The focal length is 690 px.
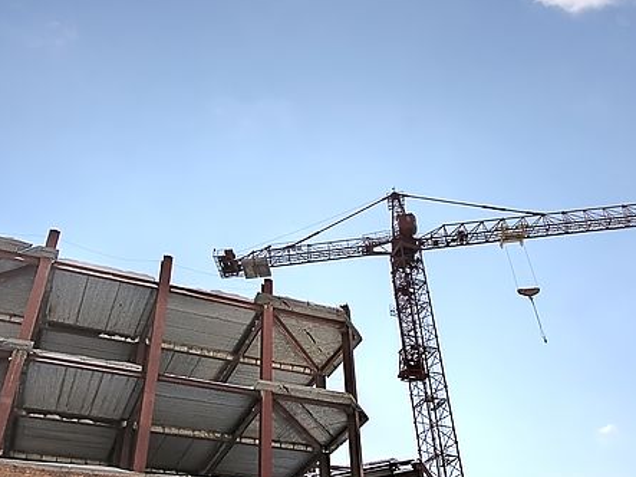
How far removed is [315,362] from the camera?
21.9m

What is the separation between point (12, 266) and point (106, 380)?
3804 mm

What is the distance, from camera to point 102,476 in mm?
15444

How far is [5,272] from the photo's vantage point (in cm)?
1818

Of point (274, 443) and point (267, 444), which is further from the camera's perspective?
point (274, 443)

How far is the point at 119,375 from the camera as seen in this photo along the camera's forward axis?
17.6 m

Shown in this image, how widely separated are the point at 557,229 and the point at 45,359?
3996cm

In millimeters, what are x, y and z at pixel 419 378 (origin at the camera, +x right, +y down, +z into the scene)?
(6146, 8508, 40400)

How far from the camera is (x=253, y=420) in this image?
787 inches

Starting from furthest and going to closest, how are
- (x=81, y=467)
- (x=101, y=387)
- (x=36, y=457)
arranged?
(x=36, y=457), (x=101, y=387), (x=81, y=467)

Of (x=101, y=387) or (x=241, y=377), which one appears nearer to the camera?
(x=101, y=387)

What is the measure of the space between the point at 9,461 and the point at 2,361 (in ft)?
8.89

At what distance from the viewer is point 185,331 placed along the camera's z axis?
20482 mm

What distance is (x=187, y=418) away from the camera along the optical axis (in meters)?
20.2

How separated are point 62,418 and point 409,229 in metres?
31.4

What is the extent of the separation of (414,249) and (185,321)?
2828 centimetres

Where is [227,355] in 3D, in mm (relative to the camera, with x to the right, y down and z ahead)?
(-2819, 3725, 21322)

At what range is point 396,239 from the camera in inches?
1847

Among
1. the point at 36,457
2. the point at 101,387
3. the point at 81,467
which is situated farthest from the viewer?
the point at 36,457

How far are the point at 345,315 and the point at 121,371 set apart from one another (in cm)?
719

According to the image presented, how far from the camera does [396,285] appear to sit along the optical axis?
45.3 m

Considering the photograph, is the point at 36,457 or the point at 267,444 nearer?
the point at 267,444

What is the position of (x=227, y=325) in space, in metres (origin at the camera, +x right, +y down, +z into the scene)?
(-2.68, 2.65, 20.38)
